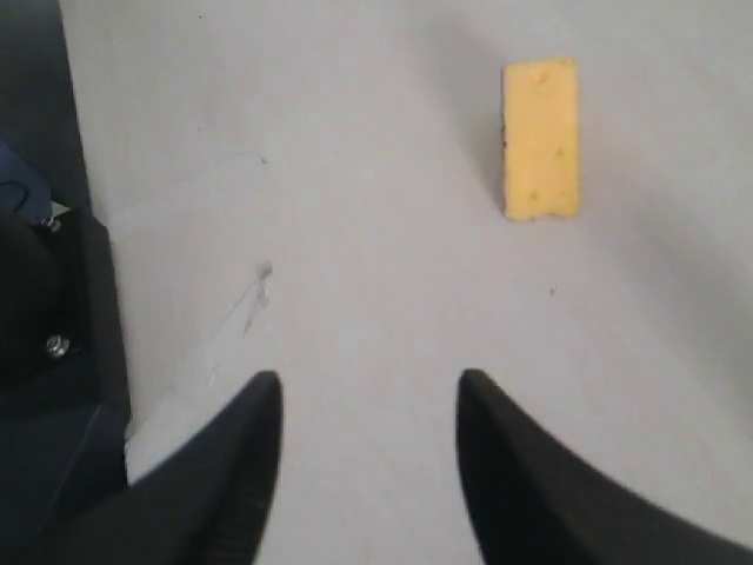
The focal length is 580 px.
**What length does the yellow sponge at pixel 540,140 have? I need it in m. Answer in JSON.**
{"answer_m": 0.072}

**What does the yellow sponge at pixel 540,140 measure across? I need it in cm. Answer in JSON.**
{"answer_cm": 3.3}

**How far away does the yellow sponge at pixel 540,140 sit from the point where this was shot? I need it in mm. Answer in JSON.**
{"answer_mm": 264}

